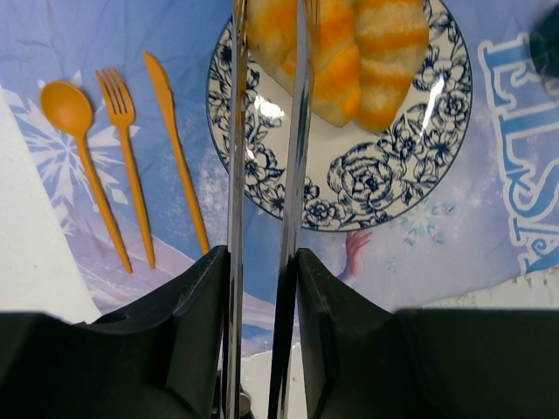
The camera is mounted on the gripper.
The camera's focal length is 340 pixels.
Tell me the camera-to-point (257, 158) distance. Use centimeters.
Approx. 29.6 centimeters.
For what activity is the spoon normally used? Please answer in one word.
Eating
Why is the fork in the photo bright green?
The fork is not green; it is orange.
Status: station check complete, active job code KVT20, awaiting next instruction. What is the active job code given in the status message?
KVT20
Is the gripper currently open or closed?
Partly open
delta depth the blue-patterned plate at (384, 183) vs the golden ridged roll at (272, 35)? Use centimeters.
Approx. 11.4 centimeters.
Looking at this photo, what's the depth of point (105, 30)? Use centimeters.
Approx. 28.2 centimeters.
